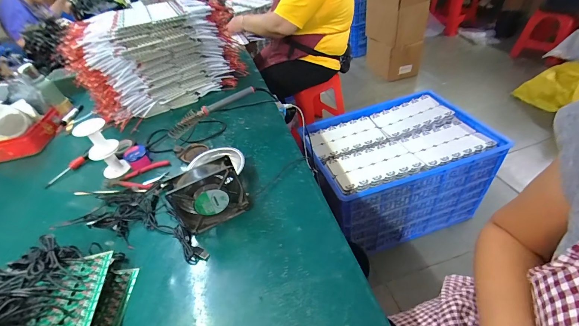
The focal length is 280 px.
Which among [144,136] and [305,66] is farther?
[305,66]

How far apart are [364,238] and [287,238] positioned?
2.231 feet

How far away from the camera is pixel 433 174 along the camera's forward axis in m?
0.955

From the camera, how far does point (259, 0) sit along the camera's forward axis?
1.847 m

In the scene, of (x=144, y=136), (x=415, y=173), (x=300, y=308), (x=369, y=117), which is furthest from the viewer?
(x=369, y=117)

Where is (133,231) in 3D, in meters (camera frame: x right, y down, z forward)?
(-0.313, 0.137, 0.553)

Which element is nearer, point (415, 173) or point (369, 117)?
point (415, 173)

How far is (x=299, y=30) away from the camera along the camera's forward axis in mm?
1252

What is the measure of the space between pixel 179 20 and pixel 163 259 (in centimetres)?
63.8

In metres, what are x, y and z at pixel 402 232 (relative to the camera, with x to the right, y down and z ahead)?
(0.472, 0.291, 1.150)

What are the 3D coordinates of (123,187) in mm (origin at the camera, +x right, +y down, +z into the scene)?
(-393, 57, 653)

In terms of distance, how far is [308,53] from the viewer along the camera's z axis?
4.392ft

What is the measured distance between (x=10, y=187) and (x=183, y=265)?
0.653 metres

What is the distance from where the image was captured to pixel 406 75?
2.359 m

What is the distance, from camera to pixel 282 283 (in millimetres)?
428

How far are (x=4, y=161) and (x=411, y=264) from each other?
139.9 cm

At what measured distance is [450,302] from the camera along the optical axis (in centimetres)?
46.2

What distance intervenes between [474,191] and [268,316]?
1.061m

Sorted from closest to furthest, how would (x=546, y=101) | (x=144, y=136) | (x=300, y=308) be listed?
(x=300, y=308) < (x=144, y=136) < (x=546, y=101)

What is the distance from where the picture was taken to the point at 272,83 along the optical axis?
1.430 meters

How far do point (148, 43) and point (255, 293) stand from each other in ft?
2.327

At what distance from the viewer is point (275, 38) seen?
133.0 centimetres

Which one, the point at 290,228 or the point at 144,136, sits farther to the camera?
the point at 144,136
